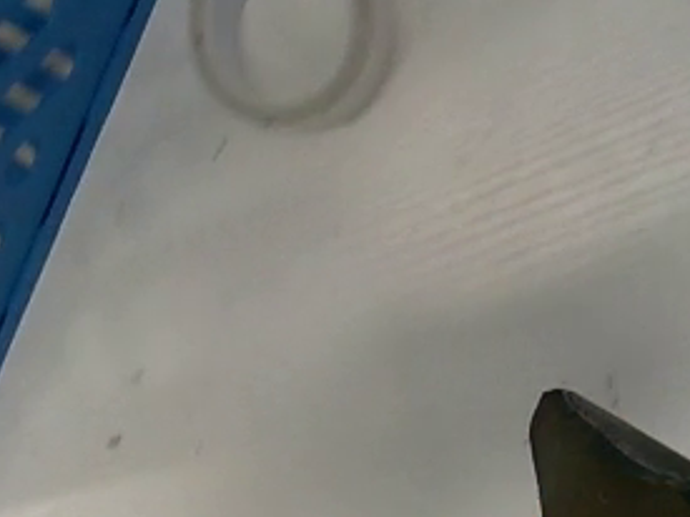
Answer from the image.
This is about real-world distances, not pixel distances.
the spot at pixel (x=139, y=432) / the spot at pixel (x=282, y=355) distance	2.0 in.
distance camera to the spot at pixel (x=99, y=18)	10.2 in.
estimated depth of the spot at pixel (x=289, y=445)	10.5 in.
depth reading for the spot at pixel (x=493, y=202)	9.7 in.
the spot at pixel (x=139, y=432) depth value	11.1 in.
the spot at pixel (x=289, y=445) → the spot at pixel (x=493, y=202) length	3.4 in.
